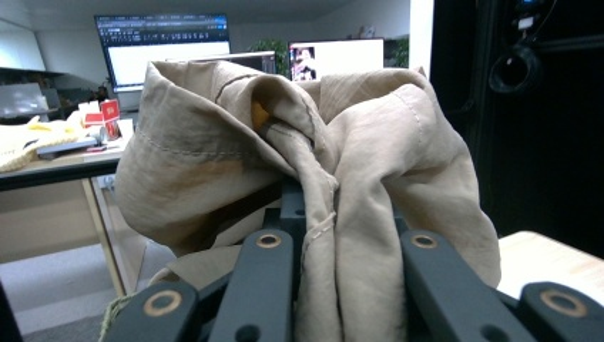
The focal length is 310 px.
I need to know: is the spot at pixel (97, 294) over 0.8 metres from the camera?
yes
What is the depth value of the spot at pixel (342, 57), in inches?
about 89.6 inches
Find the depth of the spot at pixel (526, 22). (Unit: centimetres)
about 112.5 centimetres
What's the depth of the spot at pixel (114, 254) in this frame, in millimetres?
about 1491 millimetres
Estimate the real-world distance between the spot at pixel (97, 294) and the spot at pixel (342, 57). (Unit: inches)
about 85.6 inches
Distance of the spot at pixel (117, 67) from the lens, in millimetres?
about 4542 millimetres
